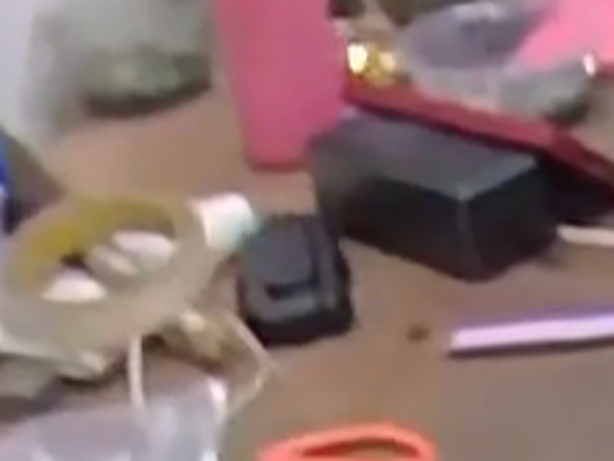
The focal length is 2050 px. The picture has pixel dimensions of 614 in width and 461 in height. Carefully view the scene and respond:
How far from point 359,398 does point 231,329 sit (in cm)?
8.0

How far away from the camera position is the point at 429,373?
2.952 ft

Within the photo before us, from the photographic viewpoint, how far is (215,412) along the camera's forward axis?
0.842 m

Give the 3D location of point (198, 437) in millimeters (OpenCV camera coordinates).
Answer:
(-44, 84, 838)

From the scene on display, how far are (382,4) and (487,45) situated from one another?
0.073m

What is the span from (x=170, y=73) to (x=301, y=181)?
23.0cm

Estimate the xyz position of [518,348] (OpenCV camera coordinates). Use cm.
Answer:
(9.3, 5.2, 89.6)

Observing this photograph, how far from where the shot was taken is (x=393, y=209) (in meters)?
1.044

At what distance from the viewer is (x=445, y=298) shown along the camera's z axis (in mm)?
934

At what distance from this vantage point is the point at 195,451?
83.0 cm

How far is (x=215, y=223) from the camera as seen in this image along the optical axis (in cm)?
106.7

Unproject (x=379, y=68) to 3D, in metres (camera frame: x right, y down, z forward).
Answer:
(0.043, -0.097, 1.227)

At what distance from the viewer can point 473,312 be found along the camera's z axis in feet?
3.006

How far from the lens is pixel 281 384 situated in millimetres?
920

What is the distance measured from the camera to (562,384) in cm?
87.0
